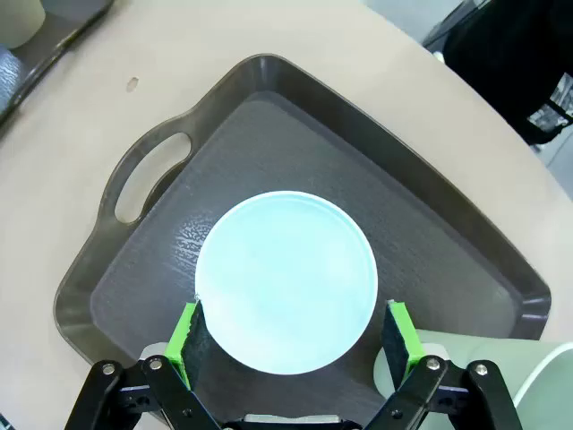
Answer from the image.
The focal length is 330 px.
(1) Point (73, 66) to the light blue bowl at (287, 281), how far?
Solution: about 30.2 centimeters
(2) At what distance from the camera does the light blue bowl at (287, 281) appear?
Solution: about 19.5 centimeters
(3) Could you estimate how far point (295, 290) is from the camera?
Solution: about 19.4 centimeters
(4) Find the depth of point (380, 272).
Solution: about 25.8 centimeters
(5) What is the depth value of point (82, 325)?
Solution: about 21.1 centimeters
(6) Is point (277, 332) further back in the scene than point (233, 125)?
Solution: no
